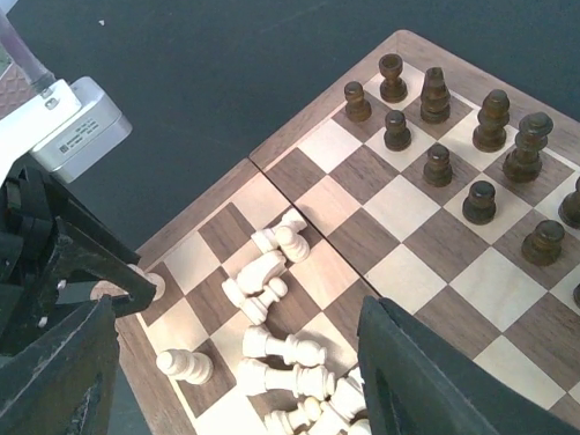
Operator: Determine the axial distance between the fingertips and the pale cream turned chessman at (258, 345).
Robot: about 99 mm
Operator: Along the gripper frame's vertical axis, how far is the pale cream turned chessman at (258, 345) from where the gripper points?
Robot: 114 mm down
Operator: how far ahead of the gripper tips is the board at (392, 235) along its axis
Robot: about 137 mm
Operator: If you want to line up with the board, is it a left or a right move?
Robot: right
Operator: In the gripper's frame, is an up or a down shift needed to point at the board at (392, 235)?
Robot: down
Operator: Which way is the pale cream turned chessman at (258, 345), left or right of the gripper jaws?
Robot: right
